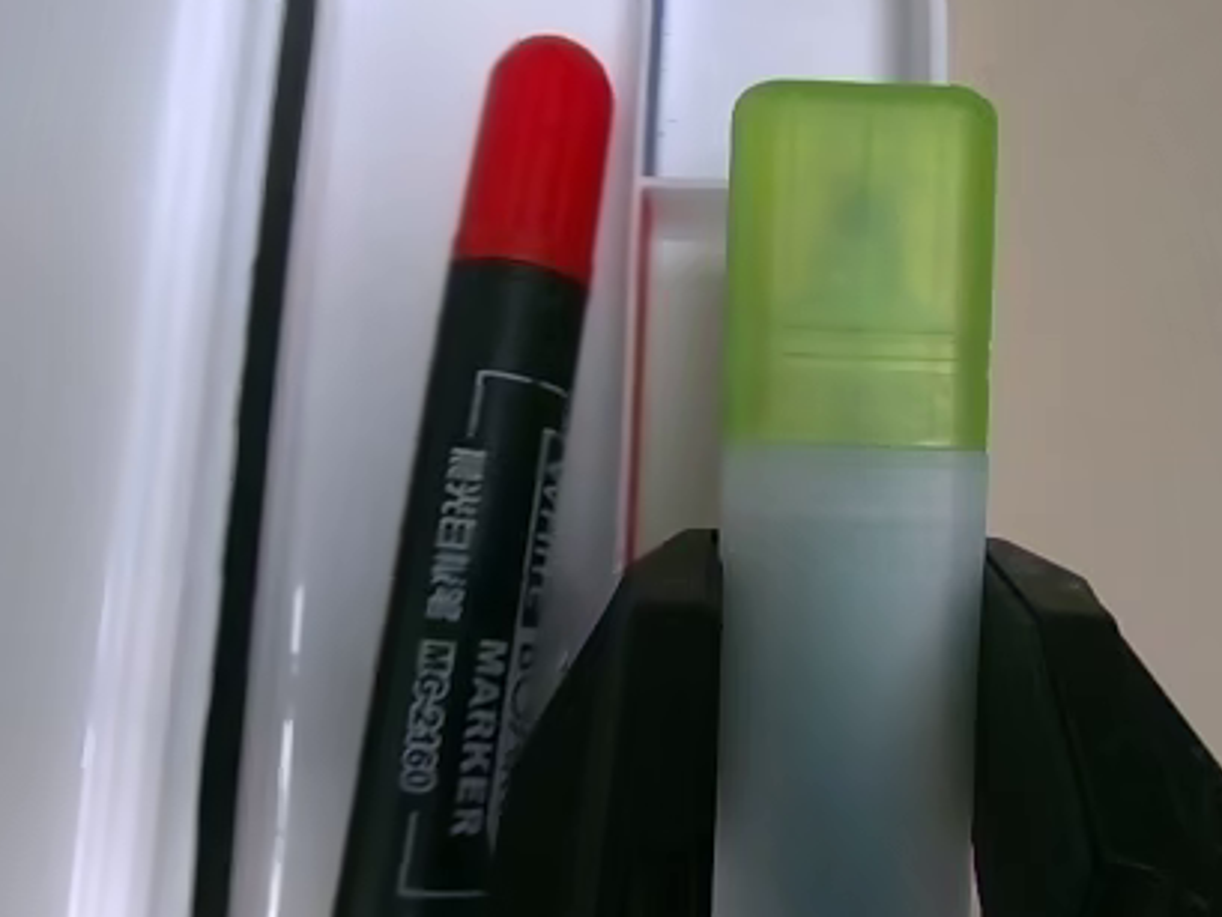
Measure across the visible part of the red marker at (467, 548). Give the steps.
Actual span ~ 1.7 cm
Edges: (402, 537), (544, 562)
Apparent span = sqrt((544 - 402)**2 + (562 - 537)**2) = 144 px
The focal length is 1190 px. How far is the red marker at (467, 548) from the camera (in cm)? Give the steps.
Distance = focal length * actual span / apparent span = 1190 * 1.7 / 144 = 14.0 cm
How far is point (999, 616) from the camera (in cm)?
10.8
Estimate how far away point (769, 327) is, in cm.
10.7
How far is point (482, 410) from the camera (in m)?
0.141
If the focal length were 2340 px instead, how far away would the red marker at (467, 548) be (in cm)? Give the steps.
Distance = focal length * actual span / apparent span = 2340 * 1.7 / 144 = 27.6 cm
